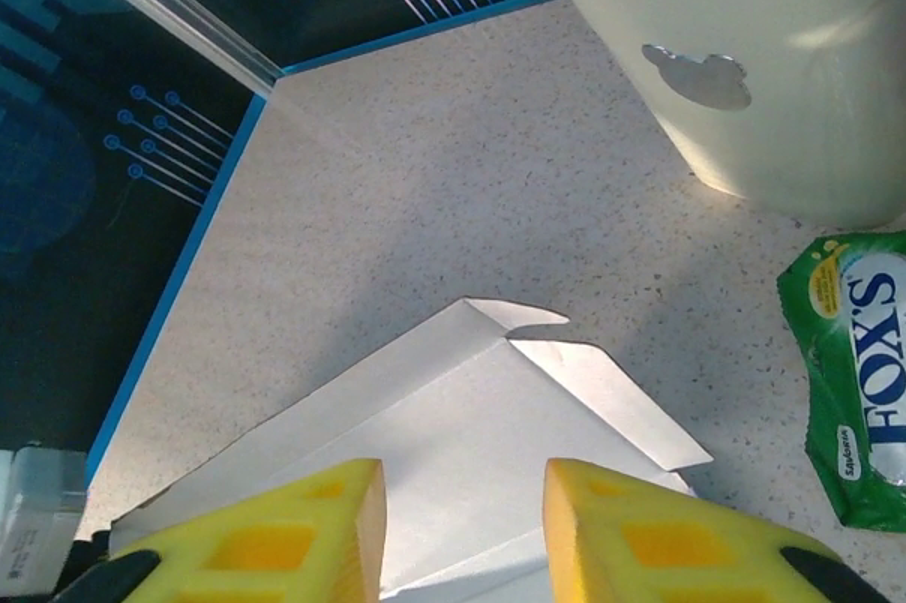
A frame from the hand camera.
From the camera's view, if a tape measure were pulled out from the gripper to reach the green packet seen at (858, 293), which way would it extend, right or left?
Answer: right
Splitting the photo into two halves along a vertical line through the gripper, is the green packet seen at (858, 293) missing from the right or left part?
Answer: left
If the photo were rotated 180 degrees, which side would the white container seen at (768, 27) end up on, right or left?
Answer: left
